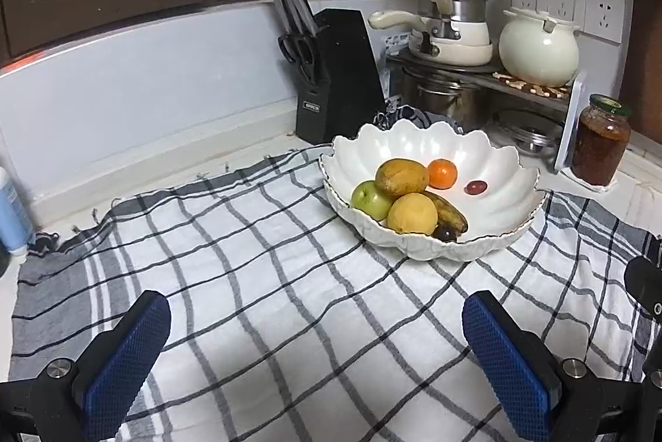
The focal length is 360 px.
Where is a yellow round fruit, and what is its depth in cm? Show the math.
Location: (412, 212)
Opposite edges: (389, 211), (437, 215)
Span in the image = √((437 − 389)² + (215 − 211)²) = 48 px
Real span ≈ 5.3 cm
Depth = focal length × real span / span in the image = 360 × 5.3 / 48 = 39.8 cm
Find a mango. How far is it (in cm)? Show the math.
Location: (400, 176)
Opposite edges: (396, 158), (405, 194)
Span in the image = √((405 − 396)² + (194 − 158)²) = 37 px
Real span ≈ 4.3 cm
Depth = focal length × real span / span in the image = 360 × 4.3 / 37 = 41.8 cm
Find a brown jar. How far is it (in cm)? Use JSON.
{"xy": [600, 140], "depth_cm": 44.4}
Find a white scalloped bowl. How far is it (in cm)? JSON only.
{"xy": [506, 169], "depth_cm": 45.4}
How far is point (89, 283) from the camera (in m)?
0.357
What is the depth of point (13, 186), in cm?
37.1
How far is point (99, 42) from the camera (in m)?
0.415
